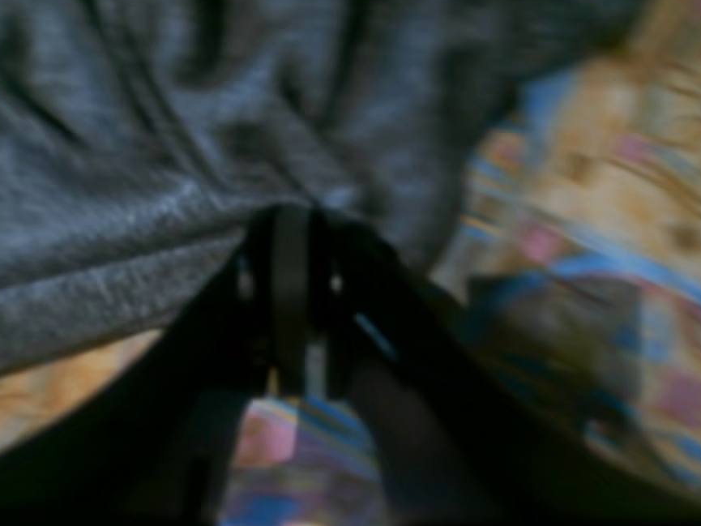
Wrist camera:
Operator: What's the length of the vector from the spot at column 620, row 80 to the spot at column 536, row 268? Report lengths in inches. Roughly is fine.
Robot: The distance is about 2 inches.
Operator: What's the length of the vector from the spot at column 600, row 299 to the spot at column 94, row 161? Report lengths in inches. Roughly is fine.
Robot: The distance is about 6 inches.
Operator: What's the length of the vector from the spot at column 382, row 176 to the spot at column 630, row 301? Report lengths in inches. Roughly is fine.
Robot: The distance is about 3 inches.
